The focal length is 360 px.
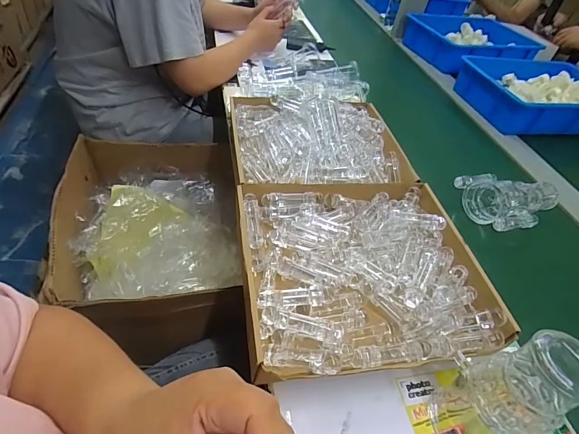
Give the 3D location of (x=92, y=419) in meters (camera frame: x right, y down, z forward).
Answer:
(-0.120, 0.123, 0.216)

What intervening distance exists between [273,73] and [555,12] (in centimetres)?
134.1

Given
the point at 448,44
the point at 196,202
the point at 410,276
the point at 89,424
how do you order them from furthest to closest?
the point at 448,44, the point at 196,202, the point at 410,276, the point at 89,424

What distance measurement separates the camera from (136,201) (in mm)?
733

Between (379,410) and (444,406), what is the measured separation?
0.078m

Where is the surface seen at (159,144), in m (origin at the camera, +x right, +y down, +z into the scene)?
(-0.296, -0.166, 0.814)

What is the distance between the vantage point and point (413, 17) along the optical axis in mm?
1263

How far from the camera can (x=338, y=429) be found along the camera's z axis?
37.2 centimetres

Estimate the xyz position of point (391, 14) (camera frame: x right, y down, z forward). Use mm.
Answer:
(382, -759, 1335)

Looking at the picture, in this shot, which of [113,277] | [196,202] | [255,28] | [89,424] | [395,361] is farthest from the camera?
[255,28]

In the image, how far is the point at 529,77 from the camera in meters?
1.074

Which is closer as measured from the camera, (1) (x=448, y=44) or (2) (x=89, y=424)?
(2) (x=89, y=424)

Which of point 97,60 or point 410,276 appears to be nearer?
point 410,276

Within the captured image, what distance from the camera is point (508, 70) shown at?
1.071m

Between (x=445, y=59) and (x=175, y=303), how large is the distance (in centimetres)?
110.7

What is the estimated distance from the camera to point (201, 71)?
0.777m

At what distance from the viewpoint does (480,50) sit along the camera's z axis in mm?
1096

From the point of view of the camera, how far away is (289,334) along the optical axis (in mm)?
409

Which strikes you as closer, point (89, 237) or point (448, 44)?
point (89, 237)

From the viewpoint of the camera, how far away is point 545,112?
0.874 meters

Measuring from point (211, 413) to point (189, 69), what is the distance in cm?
74.0

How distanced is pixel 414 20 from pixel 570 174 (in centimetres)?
72.5

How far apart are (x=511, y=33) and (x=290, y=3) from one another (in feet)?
2.895
